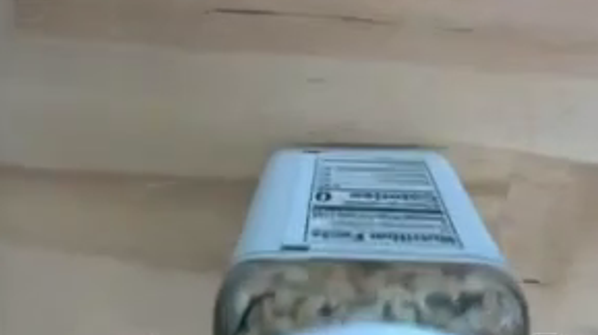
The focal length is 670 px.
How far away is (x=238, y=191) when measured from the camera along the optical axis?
17.2cm

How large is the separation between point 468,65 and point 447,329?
0.089 m

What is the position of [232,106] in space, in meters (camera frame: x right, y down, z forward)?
(-0.016, -0.014, 0.166)

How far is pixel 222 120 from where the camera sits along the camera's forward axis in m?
0.167

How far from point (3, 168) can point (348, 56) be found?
9.4 centimetres

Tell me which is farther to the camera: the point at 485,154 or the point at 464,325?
the point at 485,154

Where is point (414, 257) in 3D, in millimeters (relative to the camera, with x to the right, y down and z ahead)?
(16, 13, 92)

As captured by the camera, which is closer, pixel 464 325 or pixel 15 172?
pixel 464 325

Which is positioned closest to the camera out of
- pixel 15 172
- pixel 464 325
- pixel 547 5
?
pixel 464 325

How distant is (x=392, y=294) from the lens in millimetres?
86

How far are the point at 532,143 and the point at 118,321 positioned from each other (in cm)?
12.0

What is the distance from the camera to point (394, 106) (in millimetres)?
163

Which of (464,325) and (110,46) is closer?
(464,325)

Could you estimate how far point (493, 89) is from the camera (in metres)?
0.159

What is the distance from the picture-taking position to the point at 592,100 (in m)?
0.158

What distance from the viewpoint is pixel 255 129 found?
0.547 ft

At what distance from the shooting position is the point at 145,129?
6.66 inches

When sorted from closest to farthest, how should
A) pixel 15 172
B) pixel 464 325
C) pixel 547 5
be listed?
1. pixel 464 325
2. pixel 547 5
3. pixel 15 172

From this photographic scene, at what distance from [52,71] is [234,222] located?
0.058 meters

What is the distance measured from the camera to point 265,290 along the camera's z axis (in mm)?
88

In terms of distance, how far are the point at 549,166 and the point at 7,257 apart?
0.145m

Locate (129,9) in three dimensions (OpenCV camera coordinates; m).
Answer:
(-0.040, -0.037, 0.161)

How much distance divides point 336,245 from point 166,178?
8.7 cm
